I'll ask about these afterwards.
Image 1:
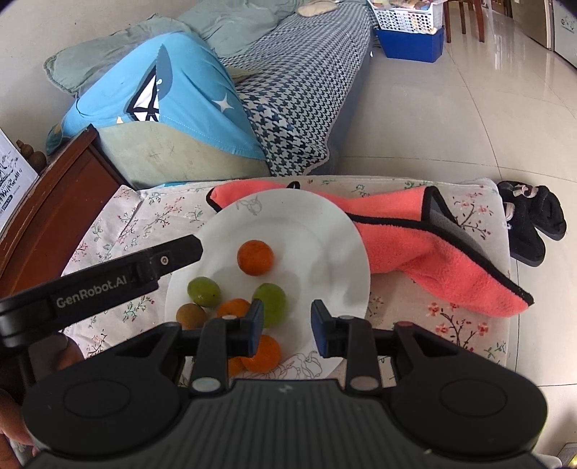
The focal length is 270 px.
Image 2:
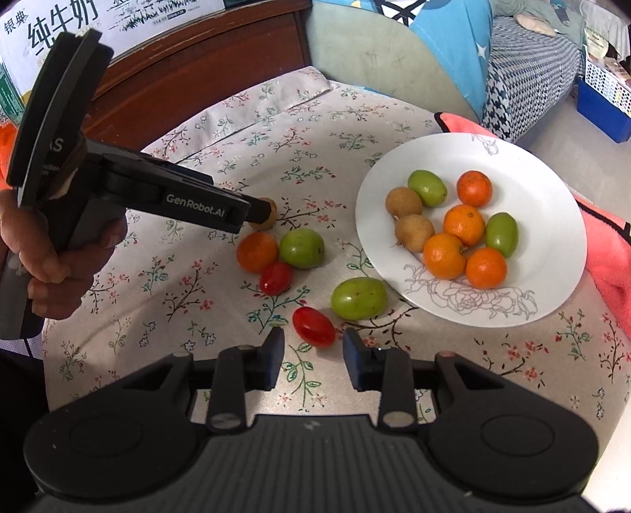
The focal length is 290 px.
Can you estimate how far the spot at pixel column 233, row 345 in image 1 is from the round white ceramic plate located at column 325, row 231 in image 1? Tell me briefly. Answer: Estimated: 155 millimeters.
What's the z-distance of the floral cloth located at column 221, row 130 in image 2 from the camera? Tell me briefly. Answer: The depth is 378 millimeters.
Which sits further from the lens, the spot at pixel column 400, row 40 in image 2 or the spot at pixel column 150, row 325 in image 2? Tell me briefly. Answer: Farther: the spot at pixel column 400, row 40 in image 2
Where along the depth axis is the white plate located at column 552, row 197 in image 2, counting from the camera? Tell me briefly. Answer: The depth is 189 millimeters.
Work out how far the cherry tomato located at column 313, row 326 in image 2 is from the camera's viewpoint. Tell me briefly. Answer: Roughly 176 millimeters.
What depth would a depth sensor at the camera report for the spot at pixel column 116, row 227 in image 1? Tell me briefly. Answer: Maybe 419 millimeters.
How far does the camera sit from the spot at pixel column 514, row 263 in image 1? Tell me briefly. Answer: About 439 millimeters.
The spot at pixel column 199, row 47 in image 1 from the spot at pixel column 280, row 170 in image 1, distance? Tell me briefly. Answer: Estimated: 245 millimeters.
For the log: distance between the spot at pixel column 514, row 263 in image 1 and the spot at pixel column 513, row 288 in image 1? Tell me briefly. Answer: approx 479 millimeters
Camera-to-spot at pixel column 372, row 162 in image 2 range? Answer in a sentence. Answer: The spot at pixel column 372, row 162 in image 2 sits about 291 millimeters away.
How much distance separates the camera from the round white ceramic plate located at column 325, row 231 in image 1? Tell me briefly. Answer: That's 228 millimeters.
